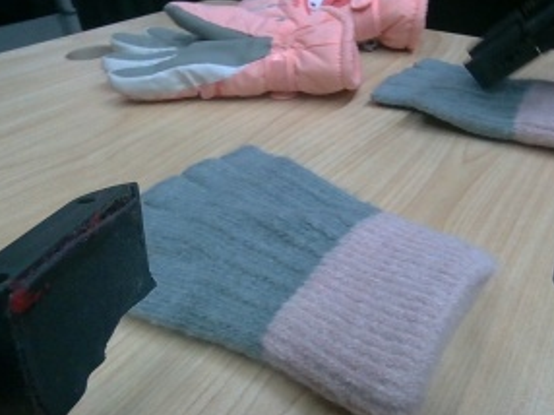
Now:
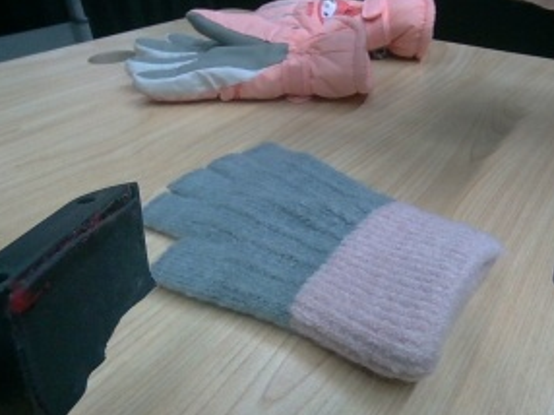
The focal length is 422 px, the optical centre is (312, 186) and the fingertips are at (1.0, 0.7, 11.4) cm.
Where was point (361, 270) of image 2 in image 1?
[341, 294]
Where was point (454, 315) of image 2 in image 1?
[441, 348]
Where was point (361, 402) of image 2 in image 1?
out of view
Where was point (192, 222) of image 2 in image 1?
[163, 237]
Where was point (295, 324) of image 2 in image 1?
[268, 358]
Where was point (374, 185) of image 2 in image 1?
[359, 192]
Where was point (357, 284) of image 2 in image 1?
[336, 311]
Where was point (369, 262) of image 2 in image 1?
[350, 284]
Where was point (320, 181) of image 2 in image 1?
[302, 189]
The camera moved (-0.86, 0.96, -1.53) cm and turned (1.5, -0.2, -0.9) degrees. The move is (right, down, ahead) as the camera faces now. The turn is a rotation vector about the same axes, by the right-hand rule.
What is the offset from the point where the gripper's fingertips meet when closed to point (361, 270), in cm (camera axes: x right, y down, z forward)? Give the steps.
Same point in image 1: (341, 294)
Lens distortion: small
Corrected for the turn = (341, 294) rotated by (-1.5, 0.2, 0.9) degrees = (341, 306)
Disparity in y = 306 - 270 = 36 px
Pixels from centre = 306 - 186 = 120 px
Depth = (focal length * move down - pixels from centre * move ahead) / disparity = (422 * 0.96 - 120 * (-1.53)) / 36 = (405.12 - (-183.6)) / 36 = 588.72 / 36 = 16.4 cm
Right of the camera = (x - centre x) * depth / focal length = (361 - 312) * 16.4 / 422 = 1.9 cm
Down from the camera = (y - centre y) * depth / focal length = (270 - 186) * 16.4 / 422 = 3.3 cm
Offset = (right, down, depth) - fingertips = (1.9, 3.3, 16.4) - (1.0, 0.7, 11.4) = (0.9, 2.6, 5.0) cm
Between the fingers? no
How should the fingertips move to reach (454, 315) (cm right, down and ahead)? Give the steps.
Same point in image 1: (441, 348)
Lens distortion: small
Corrected for the turn = (441, 348) rotated by (-1.5, 0.2, 0.9) degrees = (441, 363)
Disparity in y = 363 - 315 = 48 px
Pixels from centre = 363 - 186 = 177 px
Depth = (focal length * move down - pixels from centre * move ahead) / disparity = (422 * 0.96 - 177 * (-1.53)) / 48 = (405.12 - (-270.81)) / 48 = 675.93 / 48 = 14.1 cm
Right of the camera = (x - centre x) * depth / focal length = (454 - 312) * 14.1 / 422 = 4.7 cm
Down from the camera = (y - centre y) * depth / focal length = (315 - 186) * 14.1 / 422 = 4.3 cm
Offset = (right, down, depth) - fingertips = (4.7, 4.3, 14.1) - (1.0, 0.7, 11.4) = (3.7, 3.6, 2.7) cm
Between the fingers? no
